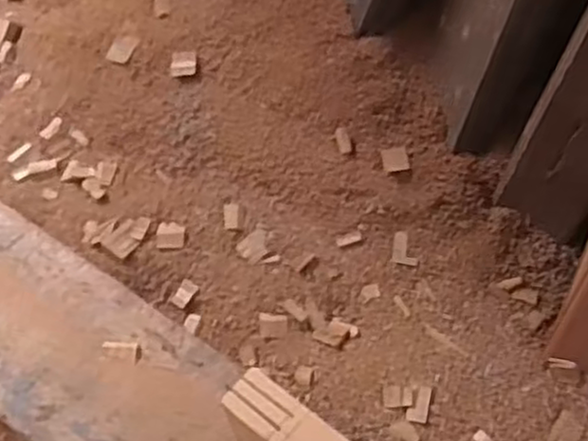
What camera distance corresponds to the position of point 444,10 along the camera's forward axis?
3.298ft

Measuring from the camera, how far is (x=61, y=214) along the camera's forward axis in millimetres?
1107

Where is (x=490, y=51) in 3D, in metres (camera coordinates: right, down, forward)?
(0.252, -0.214, 0.930)

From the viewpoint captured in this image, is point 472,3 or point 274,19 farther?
point 274,19

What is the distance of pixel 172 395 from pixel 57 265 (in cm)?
21.2

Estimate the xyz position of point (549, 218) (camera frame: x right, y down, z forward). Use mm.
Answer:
(374, -3, 1046)

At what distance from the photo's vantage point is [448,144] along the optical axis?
1059 mm

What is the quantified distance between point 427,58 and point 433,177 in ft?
0.555

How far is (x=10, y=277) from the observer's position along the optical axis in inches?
34.48

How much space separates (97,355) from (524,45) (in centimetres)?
62.4

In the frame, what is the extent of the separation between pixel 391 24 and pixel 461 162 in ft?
0.718

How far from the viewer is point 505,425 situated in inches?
36.89

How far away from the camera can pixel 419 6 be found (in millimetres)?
1027

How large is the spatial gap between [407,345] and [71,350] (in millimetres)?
431

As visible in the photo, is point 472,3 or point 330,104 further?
point 330,104

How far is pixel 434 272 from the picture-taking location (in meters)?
1.056

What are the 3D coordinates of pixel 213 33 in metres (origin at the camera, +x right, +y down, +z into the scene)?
(-0.113, -0.278, 1.157)

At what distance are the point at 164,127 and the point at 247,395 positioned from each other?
26.35 inches

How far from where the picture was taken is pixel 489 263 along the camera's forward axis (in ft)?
3.428

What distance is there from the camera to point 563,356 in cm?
95.6

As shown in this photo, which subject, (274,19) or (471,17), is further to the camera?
(274,19)
